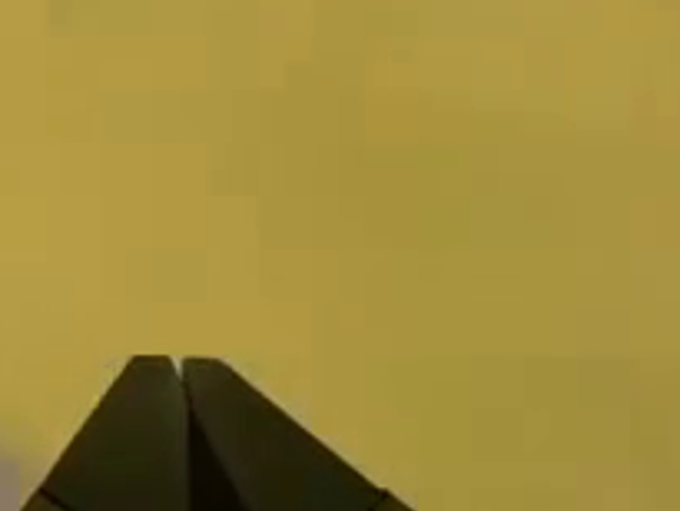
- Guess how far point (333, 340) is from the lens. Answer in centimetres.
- about 18.0 cm
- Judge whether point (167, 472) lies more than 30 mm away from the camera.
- yes
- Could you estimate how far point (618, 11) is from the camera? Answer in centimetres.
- about 17.8 cm
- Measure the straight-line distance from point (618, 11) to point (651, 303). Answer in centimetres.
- about 4.5 cm
